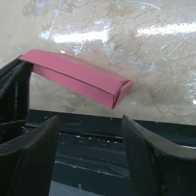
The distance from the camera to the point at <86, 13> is 0.249m.
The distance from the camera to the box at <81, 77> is 0.169m.
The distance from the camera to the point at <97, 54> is 0.256m.
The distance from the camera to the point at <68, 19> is 0.260m.
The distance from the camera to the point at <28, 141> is 0.085m.
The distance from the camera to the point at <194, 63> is 0.213m.
